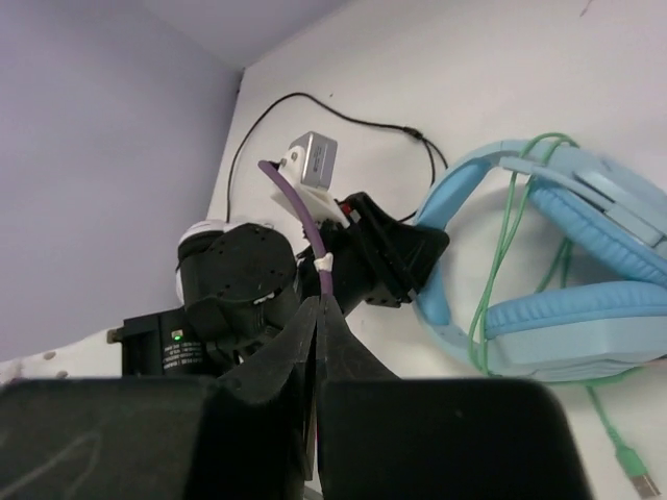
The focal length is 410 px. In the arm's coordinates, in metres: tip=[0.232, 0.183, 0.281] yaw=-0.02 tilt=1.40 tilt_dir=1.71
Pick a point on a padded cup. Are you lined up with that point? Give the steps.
Padded cup: at (608, 242)
Spot straight below the gripper: (511, 368)
Error right in the image ≈ 0.071 m
Error up in the image ≈ 0.064 m
Image right, in the arm's axes = (cos(yaw), sin(yaw)) = (cos(-0.02), sin(-0.02)) = (1.000, -0.020)
Image up, in the arm's axes = (-sin(yaw), cos(yaw)) = (0.020, 1.000)
Move = error right × image right + error up × image up = 0.071 × (1.000, -0.020) + 0.064 × (0.020, 1.000) = (0.072, 0.063) m
New position = tip + move = (0.232, 0.183) + (0.072, 0.063) = (0.304, 0.246) m
Distance to move = √(0.072² + 0.063²) = 0.096 m
Lined up (within 0.02 m)? 0.096 ≥ 0.02, so no
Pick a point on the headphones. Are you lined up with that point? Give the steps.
Headphones: at (598, 330)
Spot straight below the gripper: (511, 368)
Error right in the image ≈ 0.054 m
Error up in the image ≈ 0.012 m
Image right, in the arm's axes = (cos(yaw), sin(yaw)) = (cos(-0.02), sin(-0.02)) = (1.000, -0.020)
Image up, in the arm's axes = (-sin(yaw), cos(yaw)) = (0.020, 1.000)
Move = error right × image right + error up × image up = 0.054 × (1.000, -0.020) + 0.012 × (0.020, 1.000) = (0.054, 0.011) m
New position = tip + move = (0.232, 0.183) + (0.054, 0.011) = (0.286, 0.194) m
Distance to move = √(0.054² + 0.011²) = 0.055 m
Lined up (within 0.02 m)? 0.055 ≥ 0.02, so no
